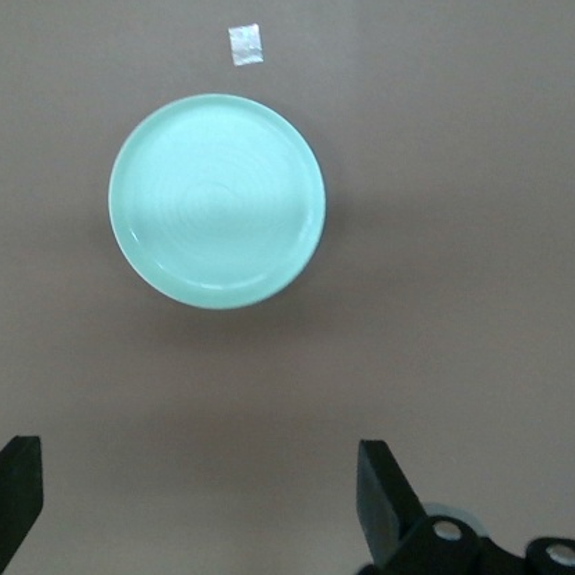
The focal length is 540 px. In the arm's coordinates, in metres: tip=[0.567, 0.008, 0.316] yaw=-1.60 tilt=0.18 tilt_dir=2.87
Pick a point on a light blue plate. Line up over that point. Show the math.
Light blue plate: pixel (218, 201)
Going straight down, the gripper lands at: (239, 222)
Gap right in the image ≈ -0.019 m
Gap up in the image ≈ 0.019 m
Image right, in the arm's axes = (cos(yaw), sin(yaw)) = (cos(-1.60), sin(-1.60)) = (-0.029, -1.000)
Image up, in the arm's axes = (-sin(yaw), cos(yaw)) = (1.000, -0.029)
Move = gap right × image right + gap up × image up = -0.019 × (-0.029, -1.000) + 0.019 × (1.000, -0.029) = (0.020, 0.018) m
New position = tip + move = (0.567, 0.008) + (0.020, 0.018) = (0.587, 0.026) m
Distance to move = √(0.020² + 0.018²) = 0.027 m
Lined up before moving (within 0.02 m)? 0.027 ≥ 0.02, so no
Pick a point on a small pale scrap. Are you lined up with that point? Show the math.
Small pale scrap: pixel (245, 40)
Going straight down, the gripper lands at: (239, 222)
Gap right in the image ≈ 0.009 m
Gap up in the image ≈ 0.152 m
Image right, in the arm's axes = (cos(yaw), sin(yaw)) = (cos(-1.60), sin(-1.60)) = (-0.029, -1.000)
Image up, in the arm's axes = (-sin(yaw), cos(yaw)) = (1.000, -0.029)
Move = gap right × image right + gap up × image up = 0.009 × (-0.029, -1.000) + 0.152 × (1.000, -0.029) = (0.152, -0.013) m
New position = tip + move = (0.567, 0.008) + (0.152, -0.013) = (0.719, -0.005) m
Distance to move = √(0.152² + (-0.013)²) = 0.153 m
Lined up (within 0.02 m)? 0.153 ≥ 0.02, so no
